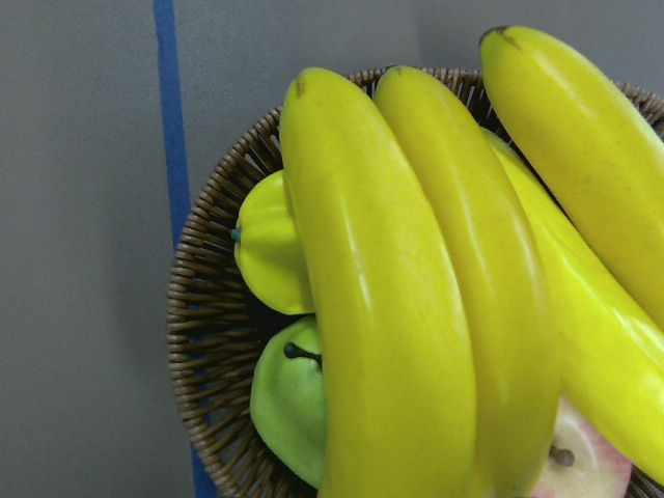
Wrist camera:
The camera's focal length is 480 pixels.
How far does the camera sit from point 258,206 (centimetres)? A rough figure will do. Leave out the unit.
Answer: 19
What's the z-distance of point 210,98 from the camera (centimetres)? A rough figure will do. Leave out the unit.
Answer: 25
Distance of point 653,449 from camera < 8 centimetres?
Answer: no
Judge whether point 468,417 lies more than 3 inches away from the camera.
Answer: yes
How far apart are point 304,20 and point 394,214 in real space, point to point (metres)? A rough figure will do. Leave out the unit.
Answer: 0.18
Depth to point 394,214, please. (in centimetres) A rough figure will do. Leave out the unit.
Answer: 14
